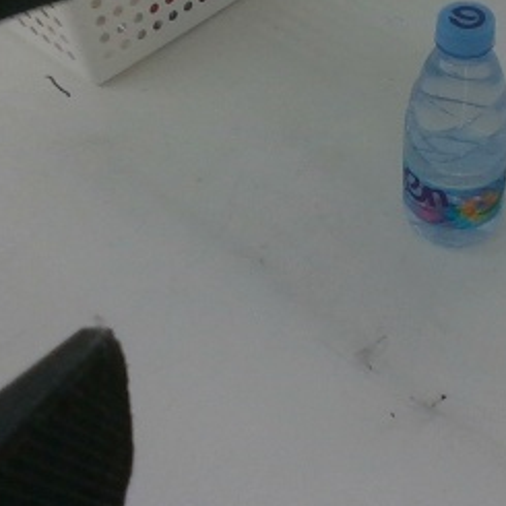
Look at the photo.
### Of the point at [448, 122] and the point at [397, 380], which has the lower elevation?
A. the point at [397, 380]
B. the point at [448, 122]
A. the point at [397, 380]

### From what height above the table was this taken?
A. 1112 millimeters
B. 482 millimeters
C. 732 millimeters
B. 482 millimeters

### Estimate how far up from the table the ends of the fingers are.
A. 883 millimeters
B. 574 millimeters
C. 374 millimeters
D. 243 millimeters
C. 374 millimeters

